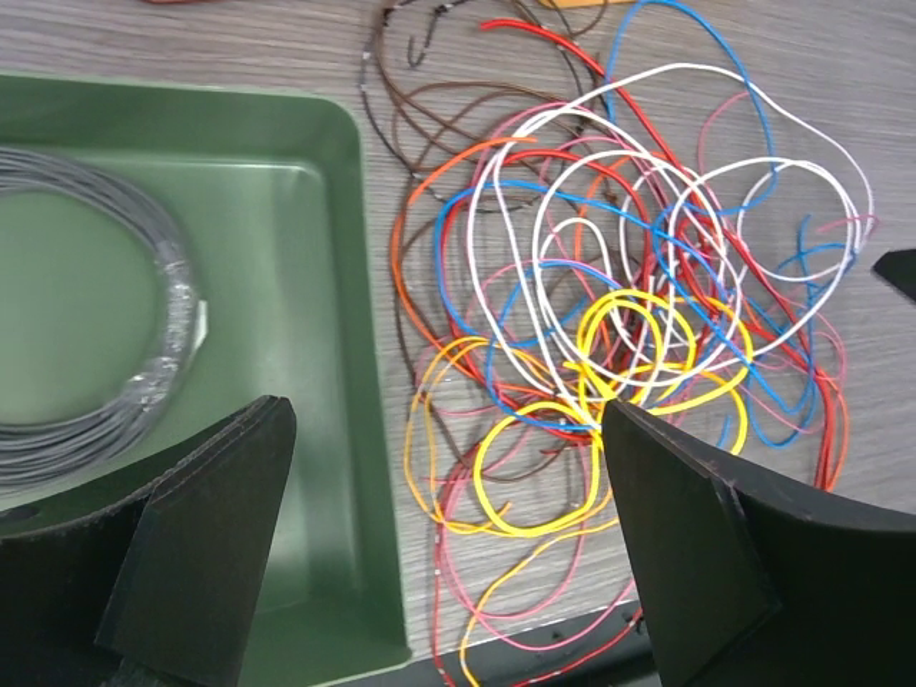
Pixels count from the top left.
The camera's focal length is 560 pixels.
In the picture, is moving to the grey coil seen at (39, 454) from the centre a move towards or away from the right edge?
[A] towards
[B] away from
B

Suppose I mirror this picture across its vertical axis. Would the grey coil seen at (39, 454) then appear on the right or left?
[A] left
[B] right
B

